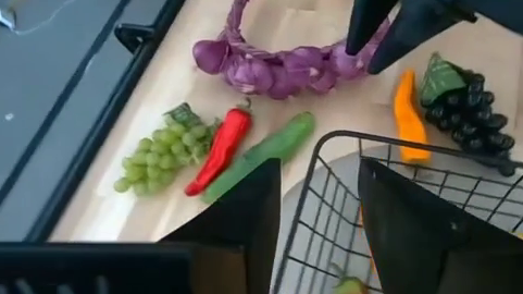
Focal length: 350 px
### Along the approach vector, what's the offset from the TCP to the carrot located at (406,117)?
287mm.

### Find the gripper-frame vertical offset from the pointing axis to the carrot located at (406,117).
83mm down.

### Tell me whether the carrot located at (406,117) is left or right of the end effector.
Right.

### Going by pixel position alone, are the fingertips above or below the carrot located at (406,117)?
Below.

